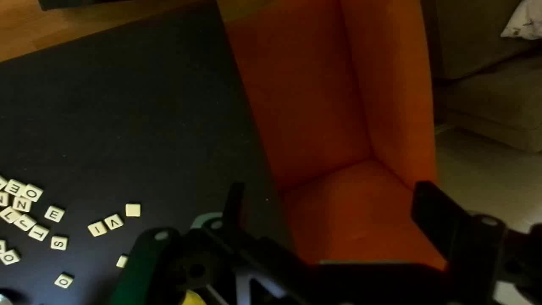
Q1. Depth estimate for the plain-faced tile seen at x=132, y=209, please.
A1. About 44.4 centimeters.

Q2. Find the distance between the spot at pixel x=405, y=82 and the camera.
A2. About 61.8 centimeters.

Q3. What's the straight distance from the spot at pixel x=22, y=87 over to the plain-faced tile seen at x=132, y=209?
A3. About 19.9 centimeters.

Q4. Does the spot at pixel x=495, y=161 appear closer to the camera than the spot at pixel x=66, y=226 in this picture?
A4. No.

Q5. How far is the spot at pixel x=455, y=48 from the spot at pixel x=495, y=161?
A5. About 35.3 centimeters.

Q6. From the camera, how far is the spot at pixel x=455, y=48?
A6. About 93.0 centimeters.

Q7. If I'm looking through this camera, how far away is the spot at pixel x=22, y=87?
A7. About 36.2 centimeters.

Q8. Would you say the spot at pixel x=515, y=105 or the spot at pixel x=204, y=281 is farther from the camera?
A8. The spot at pixel x=515, y=105.

